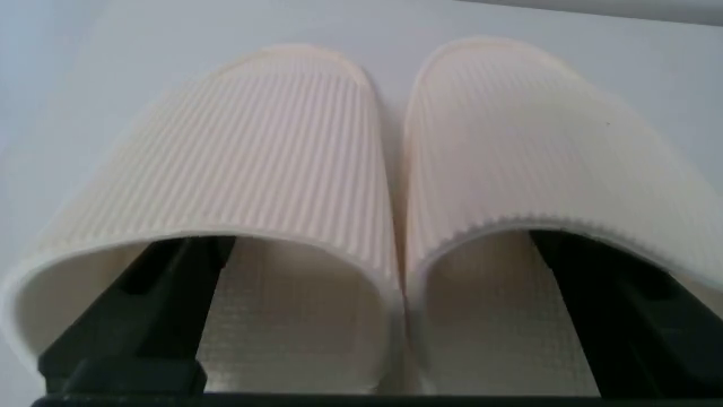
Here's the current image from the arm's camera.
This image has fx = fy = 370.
Quick one: depth of the surface at column 615, row 65, in metres? Number only.

0.198

Checking: how far is the surface at column 644, row 58 from the surface at column 693, row 49, in metres? Number only.

0.029

How far does the surface at column 655, row 98 lie from the point of view of this shot, in metres? Number only.

0.189

How far into the scene is the surface at column 693, row 49, counting from the camera, in metres? Number only.

0.203

Depth estimate for the surface at column 672, row 80, please. I need it in metres. Number only.

0.194

How far is the surface at column 655, row 98 from the surface at column 373, row 63, in metres? Number only.

0.146

What's the distance to the surface at column 654, row 27 from the camera position, in metres? Number only.

0.208

Depth estimate for the surface at column 373, row 63, please. I need it in metres. Number only.

0.200

